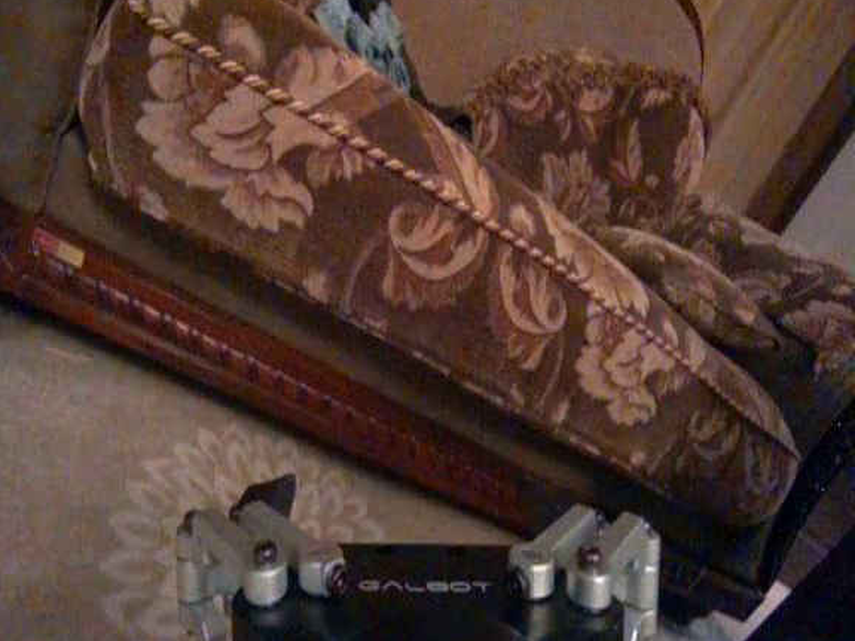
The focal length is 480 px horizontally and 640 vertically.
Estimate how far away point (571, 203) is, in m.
1.291
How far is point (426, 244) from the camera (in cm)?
59.8
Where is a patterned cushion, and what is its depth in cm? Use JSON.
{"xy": [235, 127], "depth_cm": 50.7}
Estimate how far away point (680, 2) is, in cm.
157.5
